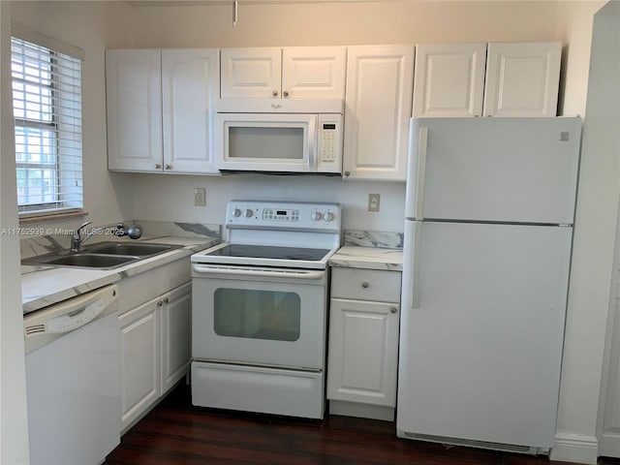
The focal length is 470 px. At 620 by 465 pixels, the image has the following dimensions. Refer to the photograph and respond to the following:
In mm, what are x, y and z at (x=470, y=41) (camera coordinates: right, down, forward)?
(933, -1113, 2748)

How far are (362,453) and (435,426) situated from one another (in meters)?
0.38

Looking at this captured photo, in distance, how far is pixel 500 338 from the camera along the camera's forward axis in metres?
2.21

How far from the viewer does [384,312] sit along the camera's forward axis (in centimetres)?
247

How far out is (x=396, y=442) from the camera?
2.38 metres

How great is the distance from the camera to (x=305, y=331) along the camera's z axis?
2459 millimetres

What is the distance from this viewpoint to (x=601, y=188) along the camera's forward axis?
6.91 feet

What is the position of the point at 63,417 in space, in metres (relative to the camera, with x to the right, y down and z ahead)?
(-0.90, 0.68, 1.73)

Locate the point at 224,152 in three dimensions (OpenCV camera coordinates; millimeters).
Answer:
(-492, -458, 2709)

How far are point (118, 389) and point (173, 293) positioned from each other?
25.2 inches

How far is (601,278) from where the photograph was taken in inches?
84.6

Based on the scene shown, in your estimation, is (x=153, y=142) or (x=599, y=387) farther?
(x=153, y=142)

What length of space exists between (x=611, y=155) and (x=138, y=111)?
8.22ft

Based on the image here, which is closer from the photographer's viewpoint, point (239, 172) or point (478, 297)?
point (478, 297)

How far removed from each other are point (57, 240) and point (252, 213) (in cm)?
109

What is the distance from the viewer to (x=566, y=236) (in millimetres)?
2109

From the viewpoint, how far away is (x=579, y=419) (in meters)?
2.24

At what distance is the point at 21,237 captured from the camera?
2.24 meters

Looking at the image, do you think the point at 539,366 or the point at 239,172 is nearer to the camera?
the point at 539,366

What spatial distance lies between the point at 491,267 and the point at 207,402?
1.64 meters

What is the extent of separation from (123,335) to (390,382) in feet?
4.46
